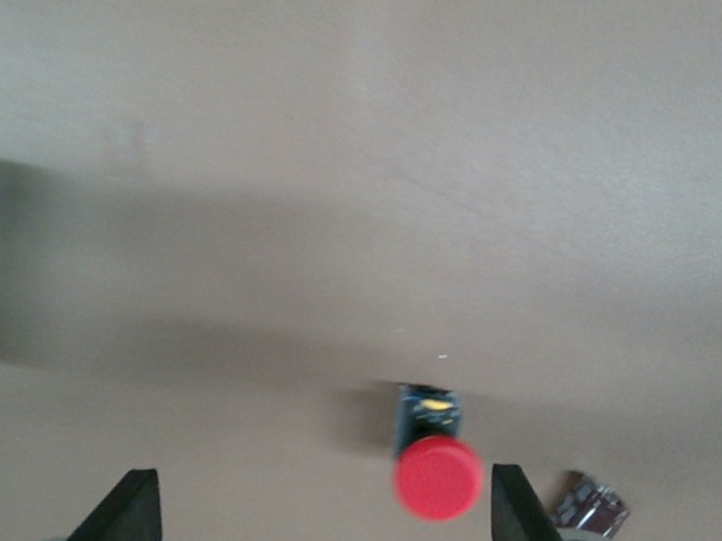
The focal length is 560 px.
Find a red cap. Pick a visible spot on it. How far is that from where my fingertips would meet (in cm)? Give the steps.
Where the fingertips would meet: pixel (328, 480), depth ≈ 16.4 cm
Red cap: pixel (438, 472), depth ≈ 24.1 cm
Ahead = object depth - fingertip depth = 24.1 - 16.4 = 7.7 cm
Right of the fingertips ≈ 4.2 cm
Down from the fingertips ≈ 2.6 cm
Distance = √(ahead² + right² + down²) = √(7.7² + 4.2² + 2.6²) = 9.1 cm
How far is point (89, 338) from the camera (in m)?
0.310
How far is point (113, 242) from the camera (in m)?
0.302
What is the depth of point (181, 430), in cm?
31.8
